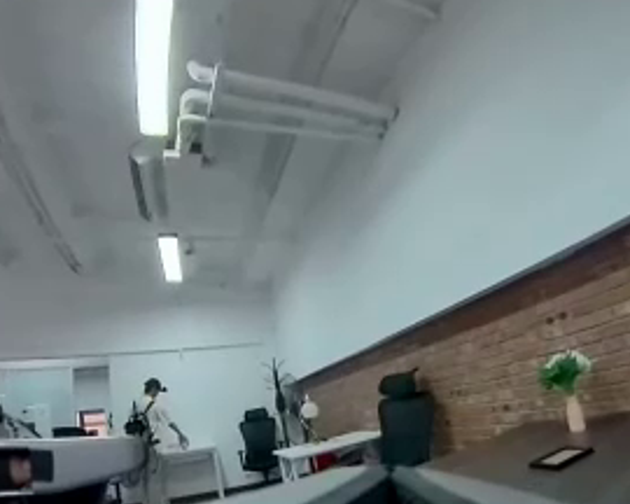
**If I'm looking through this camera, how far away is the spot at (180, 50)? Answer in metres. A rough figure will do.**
About 2.23 metres.

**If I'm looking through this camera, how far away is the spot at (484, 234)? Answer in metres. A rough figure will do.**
About 1.51 metres.

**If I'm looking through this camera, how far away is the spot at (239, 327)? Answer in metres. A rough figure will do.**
About 5.17 metres.

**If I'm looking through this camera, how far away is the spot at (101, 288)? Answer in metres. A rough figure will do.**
About 4.90 metres.

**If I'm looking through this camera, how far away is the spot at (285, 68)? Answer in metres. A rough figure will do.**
About 2.46 metres.

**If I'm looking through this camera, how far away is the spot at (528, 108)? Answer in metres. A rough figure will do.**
About 1.27 metres.

